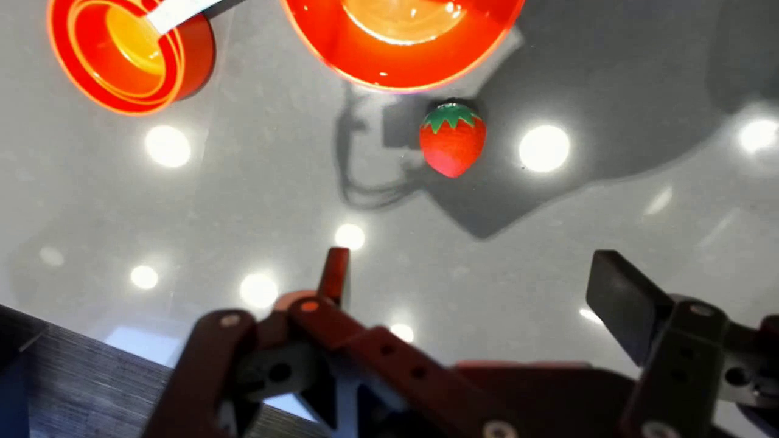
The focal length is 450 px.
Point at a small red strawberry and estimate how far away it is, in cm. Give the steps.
Location: (453, 131)
Opposite edges: (427, 162), (475, 113)
Apparent size = sqrt((475 - 427)^2 + (162 - 113)^2) = 69 px
True size ≈ 4.6 cm
Distance = focal length * true size / apparent size = 450 * 4.6 / 69 = 30.0 cm
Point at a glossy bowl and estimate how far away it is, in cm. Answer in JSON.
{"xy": [101, 44], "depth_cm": 30.4}
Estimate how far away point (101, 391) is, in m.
2.184
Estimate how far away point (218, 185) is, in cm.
37.8
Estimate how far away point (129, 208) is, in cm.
40.1
